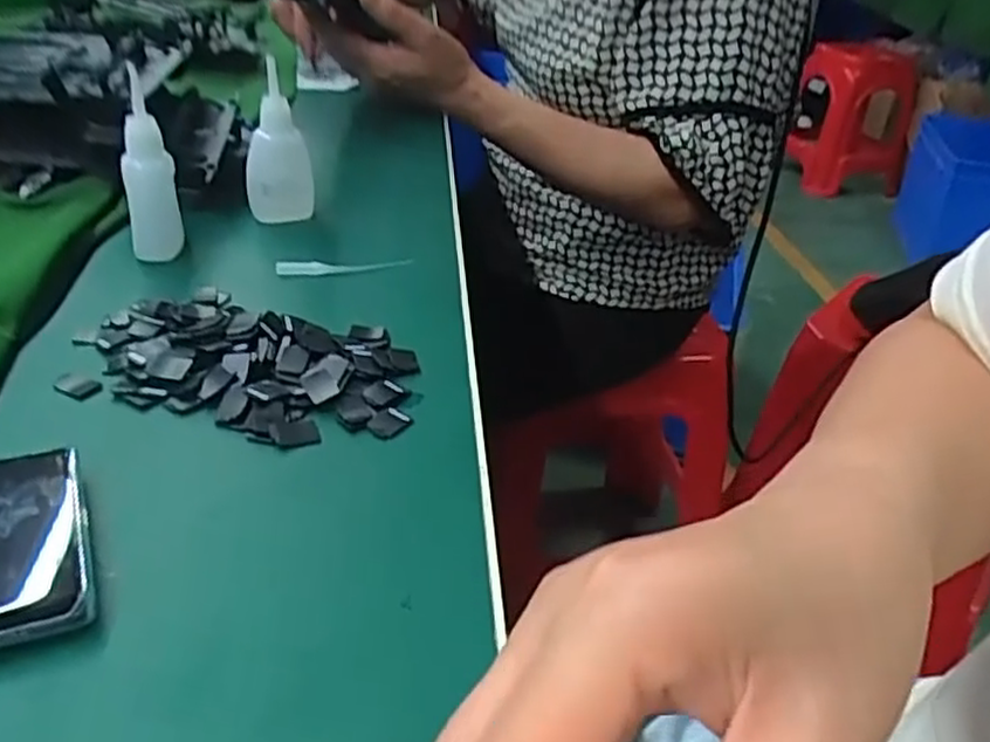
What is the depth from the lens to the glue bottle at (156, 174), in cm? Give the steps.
Edges: (129, 61), (159, 263)
True size across the view ≈ 9.5 cm
Size in pixels = √((159 − 129)² + (263 − 61)²) = 204 px
Focal length ≈ 840 px
Distance from the camera = focal length × true size / size in pixels = 840 × 9.5 / 204 = 39.1 cm
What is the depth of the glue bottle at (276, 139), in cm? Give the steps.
Edges: (268, 54), (284, 223)
True size across the view ≈ 9.0 cm
Size in pixels = √((284 − 268)² + (223 − 54)²) = 170 px
Distance from the camera = focal length × true size / size in pixels = 840 × 9.0 / 170 = 44.5 cm
